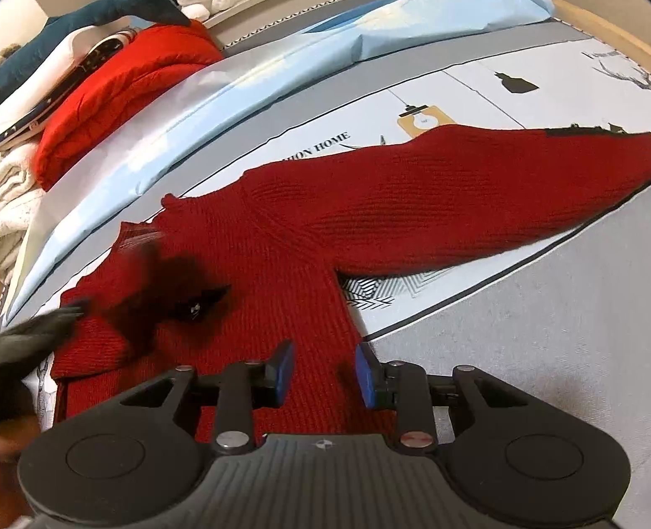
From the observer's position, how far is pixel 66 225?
602 millimetres

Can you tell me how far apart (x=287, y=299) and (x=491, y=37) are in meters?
0.626

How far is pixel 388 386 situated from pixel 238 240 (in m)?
0.277

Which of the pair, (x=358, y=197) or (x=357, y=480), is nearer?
(x=357, y=480)

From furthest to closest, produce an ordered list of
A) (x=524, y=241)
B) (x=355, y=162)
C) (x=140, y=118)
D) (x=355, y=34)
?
(x=140, y=118), (x=355, y=34), (x=355, y=162), (x=524, y=241)

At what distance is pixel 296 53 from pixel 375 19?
0.196m

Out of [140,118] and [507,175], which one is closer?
[507,175]

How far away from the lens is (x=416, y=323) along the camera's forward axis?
0.805ft

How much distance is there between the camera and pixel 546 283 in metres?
0.218

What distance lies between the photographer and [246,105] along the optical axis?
52.8 centimetres

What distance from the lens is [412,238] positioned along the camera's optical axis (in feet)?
0.869

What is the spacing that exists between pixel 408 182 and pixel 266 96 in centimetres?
37.6

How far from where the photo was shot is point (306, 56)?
529 mm

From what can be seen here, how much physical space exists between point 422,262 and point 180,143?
0.546m

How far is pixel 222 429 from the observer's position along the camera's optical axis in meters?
0.059

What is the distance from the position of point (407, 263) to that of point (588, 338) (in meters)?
0.174

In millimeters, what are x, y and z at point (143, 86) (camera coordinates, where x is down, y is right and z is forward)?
(-403, -406, 528)

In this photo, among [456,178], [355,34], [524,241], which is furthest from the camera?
[355,34]

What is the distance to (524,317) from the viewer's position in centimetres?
21.3

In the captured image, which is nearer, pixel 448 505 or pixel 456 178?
pixel 448 505

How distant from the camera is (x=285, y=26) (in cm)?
81.3

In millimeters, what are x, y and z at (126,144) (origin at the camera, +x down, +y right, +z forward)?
(-298, -487, 613)

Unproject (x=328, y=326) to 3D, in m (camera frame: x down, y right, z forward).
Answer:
(0.049, 0.002, 0.246)
